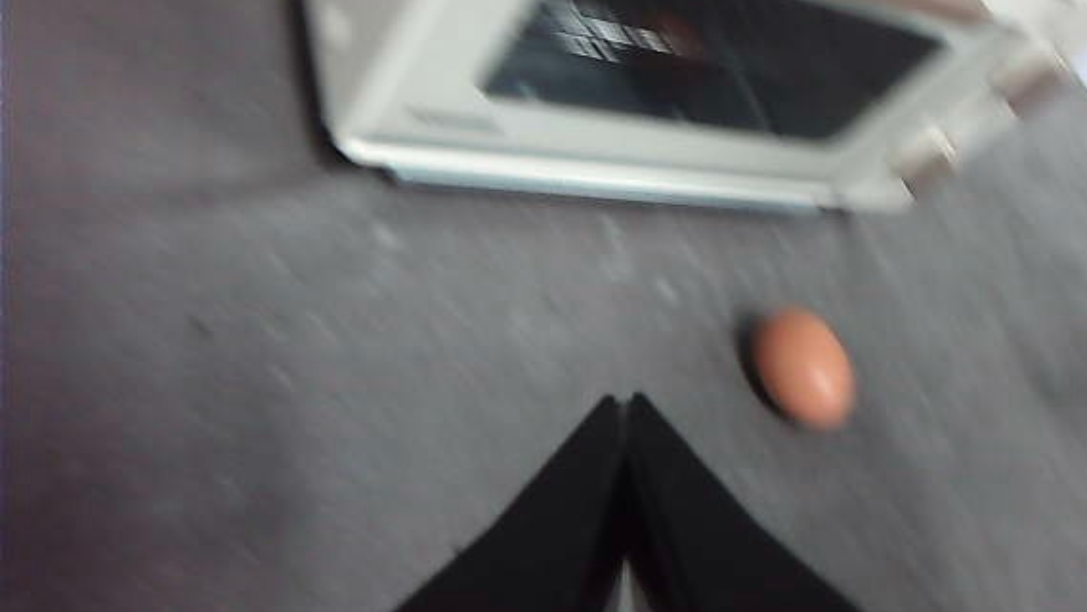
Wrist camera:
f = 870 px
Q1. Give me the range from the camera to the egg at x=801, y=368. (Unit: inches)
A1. 16.7 in

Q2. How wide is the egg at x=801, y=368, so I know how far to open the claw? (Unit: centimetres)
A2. 4.7 cm

